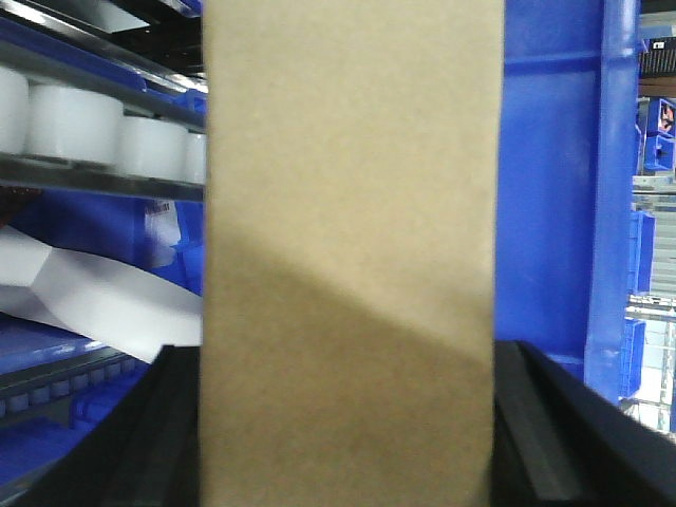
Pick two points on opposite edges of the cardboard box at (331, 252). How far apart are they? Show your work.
Physical span ≈ 4.5 cm
Opposite edges: (207, 252), (495, 254)
Span in pixels = sqrt((495 - 207)^2 + (254 - 252)^2) = 288 px
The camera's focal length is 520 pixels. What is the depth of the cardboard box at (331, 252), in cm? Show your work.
Distance = focal length * physical span / span in pixels = 520 * 4.5 / 288 = 8.1 cm
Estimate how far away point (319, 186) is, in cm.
8.0
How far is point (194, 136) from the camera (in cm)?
27.1
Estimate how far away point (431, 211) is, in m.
0.08
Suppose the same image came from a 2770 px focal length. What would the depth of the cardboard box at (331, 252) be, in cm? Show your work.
Distance = focal length * physical span / span in pixels = 2770 * 4.5 / 288 = 43.3 cm
